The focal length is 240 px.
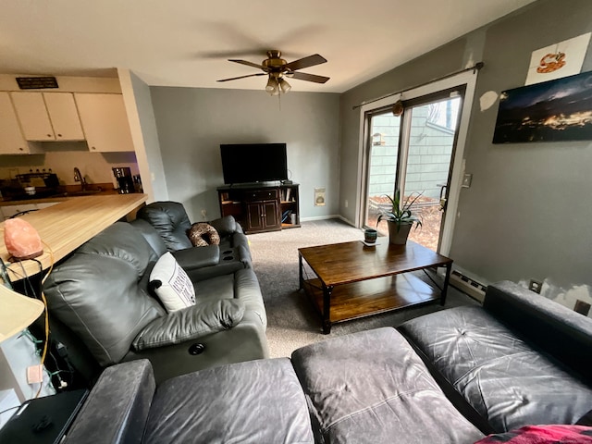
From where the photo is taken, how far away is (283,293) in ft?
7.87

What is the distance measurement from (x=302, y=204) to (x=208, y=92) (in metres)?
2.41

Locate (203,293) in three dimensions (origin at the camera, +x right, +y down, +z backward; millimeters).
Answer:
(-639, 498, -1671)

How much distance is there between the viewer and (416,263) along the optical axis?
198 centimetres

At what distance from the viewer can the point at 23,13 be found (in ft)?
5.28

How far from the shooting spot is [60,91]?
9.82 feet

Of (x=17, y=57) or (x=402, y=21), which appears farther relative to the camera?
(x=17, y=57)

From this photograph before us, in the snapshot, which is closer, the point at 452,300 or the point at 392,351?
the point at 392,351

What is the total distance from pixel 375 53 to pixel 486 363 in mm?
2786

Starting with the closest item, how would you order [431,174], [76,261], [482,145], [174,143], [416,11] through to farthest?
[76,261], [416,11], [482,145], [431,174], [174,143]

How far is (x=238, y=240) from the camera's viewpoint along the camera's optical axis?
8.04ft

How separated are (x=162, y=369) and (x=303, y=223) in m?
3.62

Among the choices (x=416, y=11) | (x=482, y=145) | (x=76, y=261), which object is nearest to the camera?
(x=76, y=261)

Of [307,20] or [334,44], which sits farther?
[334,44]

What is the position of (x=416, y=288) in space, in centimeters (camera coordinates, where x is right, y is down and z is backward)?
(115, 63, -229)

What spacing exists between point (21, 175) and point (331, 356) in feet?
15.6

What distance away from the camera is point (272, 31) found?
6.59 feet

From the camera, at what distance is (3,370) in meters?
0.95

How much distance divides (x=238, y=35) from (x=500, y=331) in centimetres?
277

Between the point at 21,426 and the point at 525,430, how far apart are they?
163 cm

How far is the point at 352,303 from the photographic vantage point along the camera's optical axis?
2088 millimetres

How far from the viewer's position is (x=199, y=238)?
7.86 ft

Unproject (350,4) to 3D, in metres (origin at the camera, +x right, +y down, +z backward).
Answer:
(0.37, -1.49, -1.65)
